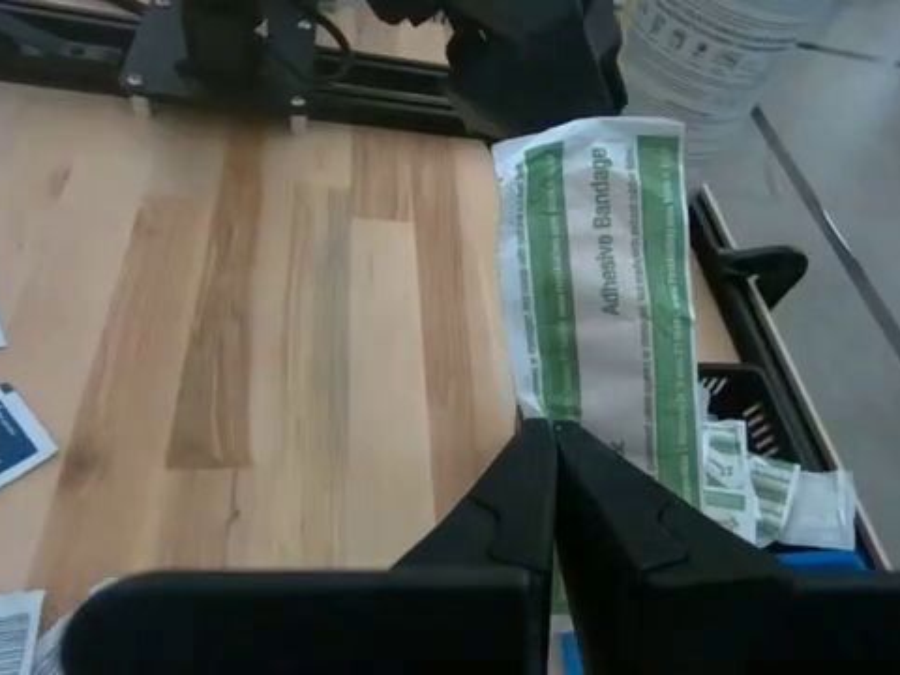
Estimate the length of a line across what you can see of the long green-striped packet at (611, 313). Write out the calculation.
True size ≈ 3.6 cm
Edge pixels: (504, 320), (693, 309)
Size in pixels = √((693 - 504)² + (320 - 309)²) = 189 px
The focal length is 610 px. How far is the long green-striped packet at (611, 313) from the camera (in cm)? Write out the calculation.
Distance = focal length · true size / size in pixels = 610 · 3.6 / 189 = 11.6 cm
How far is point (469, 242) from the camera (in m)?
0.43
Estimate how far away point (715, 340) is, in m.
0.44
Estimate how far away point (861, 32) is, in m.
3.34
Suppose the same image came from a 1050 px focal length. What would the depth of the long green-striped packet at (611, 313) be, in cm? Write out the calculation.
Distance = focal length · true size / size in pixels = 1050 · 3.6 / 189 = 20.0 cm
